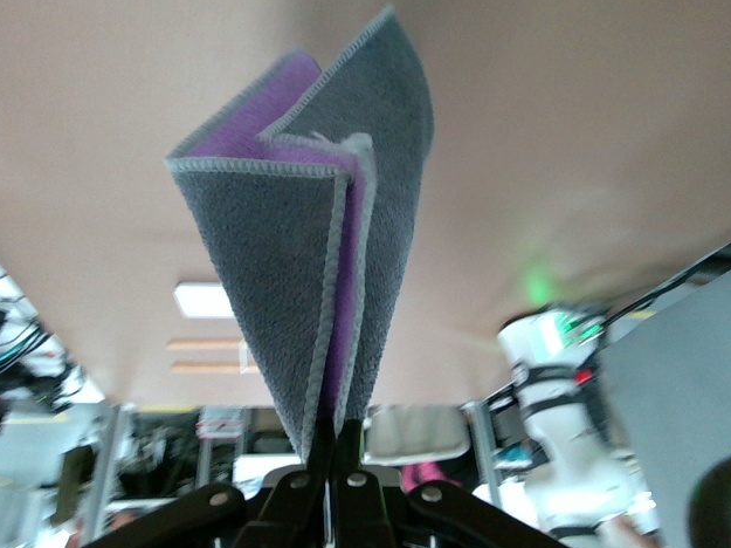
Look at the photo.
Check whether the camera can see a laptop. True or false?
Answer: false
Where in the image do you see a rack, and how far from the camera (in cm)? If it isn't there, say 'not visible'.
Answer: x=209, y=344, 95.3 centimetres
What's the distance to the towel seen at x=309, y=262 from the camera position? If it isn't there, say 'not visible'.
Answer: 15.3 centimetres
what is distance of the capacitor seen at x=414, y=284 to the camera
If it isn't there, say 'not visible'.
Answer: not visible
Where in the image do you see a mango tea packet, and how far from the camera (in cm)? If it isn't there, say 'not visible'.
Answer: not visible
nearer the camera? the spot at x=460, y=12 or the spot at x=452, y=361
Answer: the spot at x=460, y=12
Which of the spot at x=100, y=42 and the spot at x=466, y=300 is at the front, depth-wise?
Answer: the spot at x=100, y=42
